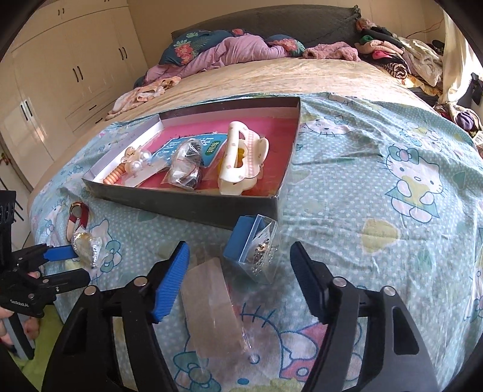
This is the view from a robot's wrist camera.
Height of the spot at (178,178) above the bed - 32 mm.
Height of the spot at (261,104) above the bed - 22 mm.
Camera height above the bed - 125 mm.
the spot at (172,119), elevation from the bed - 22 mm.
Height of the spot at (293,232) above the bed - 0 mm.
